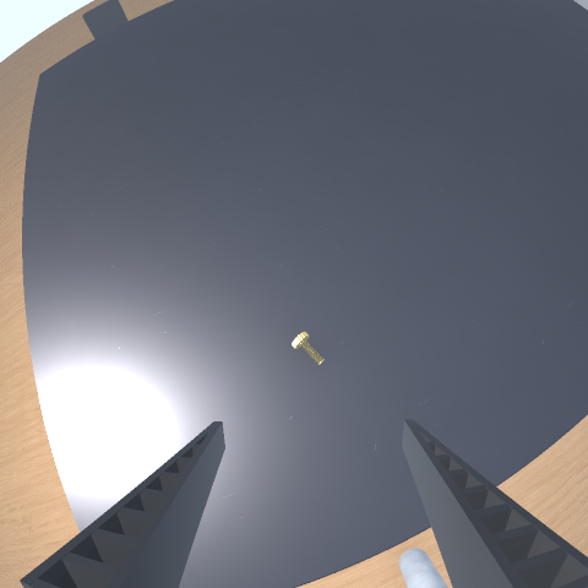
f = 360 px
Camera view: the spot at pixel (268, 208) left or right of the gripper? left
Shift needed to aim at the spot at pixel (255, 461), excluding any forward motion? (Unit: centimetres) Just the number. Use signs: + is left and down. 4, 8
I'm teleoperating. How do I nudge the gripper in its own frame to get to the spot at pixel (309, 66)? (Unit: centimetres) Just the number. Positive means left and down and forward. 0, -29, 30
